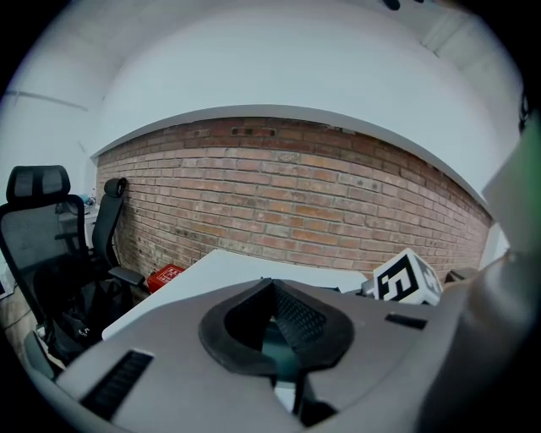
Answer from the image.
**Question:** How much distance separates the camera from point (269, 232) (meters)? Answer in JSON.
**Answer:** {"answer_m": 0.619}

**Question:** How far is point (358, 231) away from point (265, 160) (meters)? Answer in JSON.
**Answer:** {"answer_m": 0.574}

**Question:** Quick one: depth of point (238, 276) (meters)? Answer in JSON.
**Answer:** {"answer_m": 0.471}

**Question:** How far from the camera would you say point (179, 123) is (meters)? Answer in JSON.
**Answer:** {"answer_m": 0.544}

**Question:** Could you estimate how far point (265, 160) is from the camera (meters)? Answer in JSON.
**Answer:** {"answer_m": 0.574}

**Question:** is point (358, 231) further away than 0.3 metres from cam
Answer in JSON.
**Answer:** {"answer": true}

